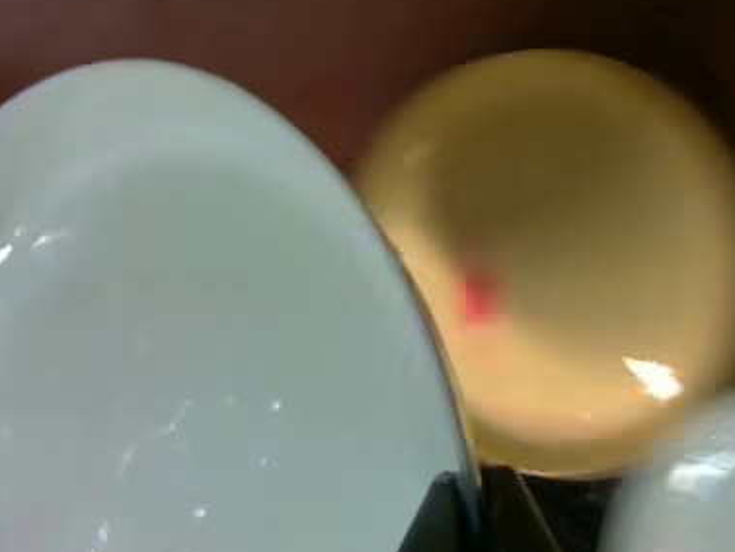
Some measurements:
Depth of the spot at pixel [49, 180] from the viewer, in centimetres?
About 15.3 cm
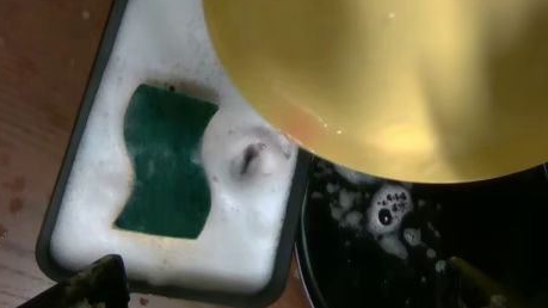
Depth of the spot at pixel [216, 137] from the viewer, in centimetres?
About 34.1 cm
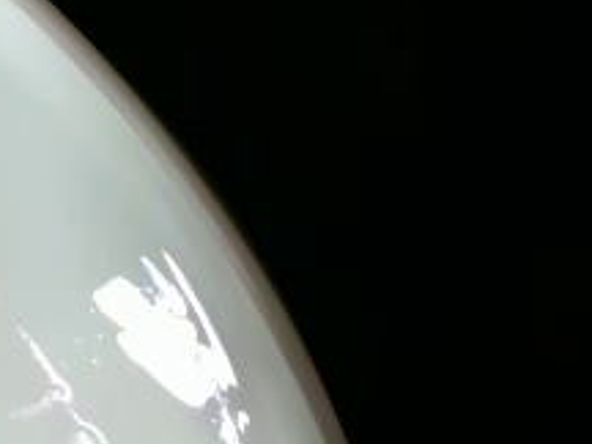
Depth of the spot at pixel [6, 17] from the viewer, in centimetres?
About 9.0 cm
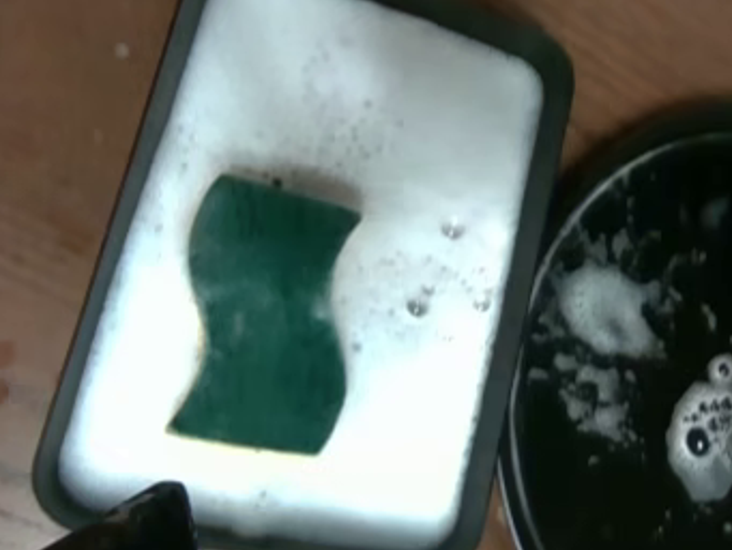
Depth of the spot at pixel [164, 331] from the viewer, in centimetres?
About 31.6 cm
